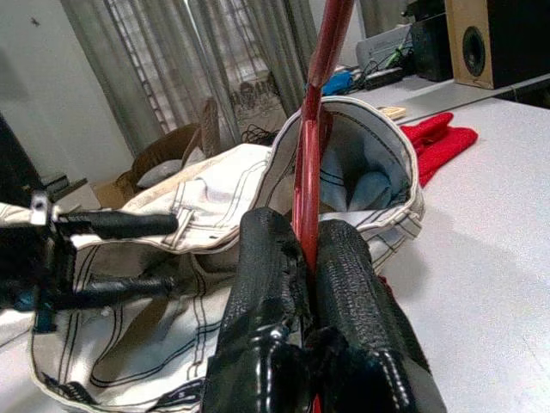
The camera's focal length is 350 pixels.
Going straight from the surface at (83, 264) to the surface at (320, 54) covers 0.28 metres.
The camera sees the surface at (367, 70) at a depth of 1.31 metres.
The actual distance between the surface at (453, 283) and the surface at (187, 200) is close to 0.24 metres.
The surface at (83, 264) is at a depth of 0.29 metres.
